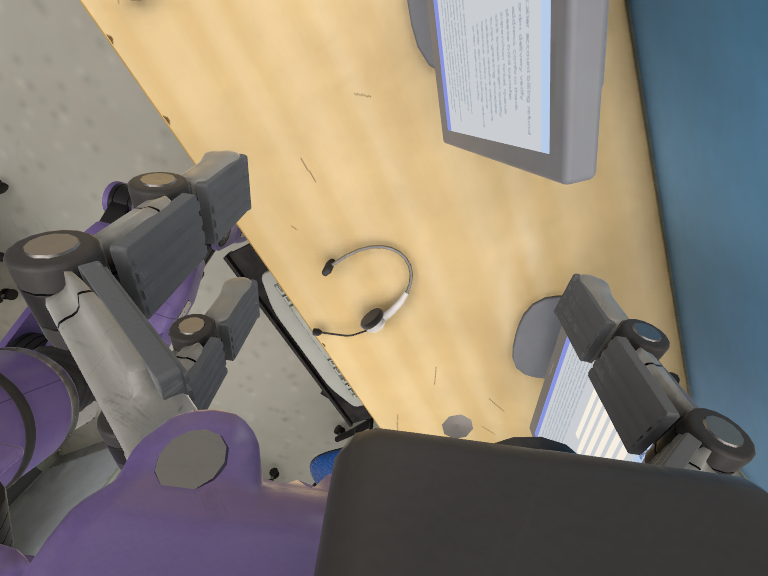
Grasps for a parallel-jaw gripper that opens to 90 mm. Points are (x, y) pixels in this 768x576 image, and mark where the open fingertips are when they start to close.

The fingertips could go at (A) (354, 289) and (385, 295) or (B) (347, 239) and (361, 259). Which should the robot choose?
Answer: B

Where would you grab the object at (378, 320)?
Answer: [[380, 298], [410, 305]]

